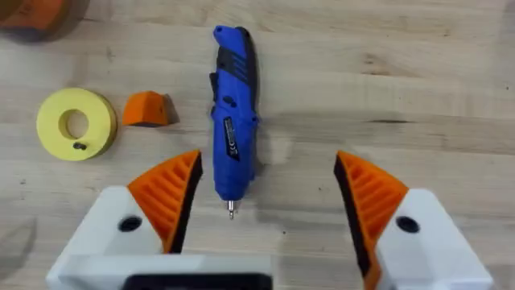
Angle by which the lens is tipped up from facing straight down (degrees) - 2 deg
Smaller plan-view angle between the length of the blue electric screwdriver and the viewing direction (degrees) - 2 deg
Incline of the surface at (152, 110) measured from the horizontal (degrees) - 87 deg
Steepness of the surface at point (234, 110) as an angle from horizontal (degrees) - 7 deg
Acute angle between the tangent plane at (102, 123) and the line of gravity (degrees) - 89 deg
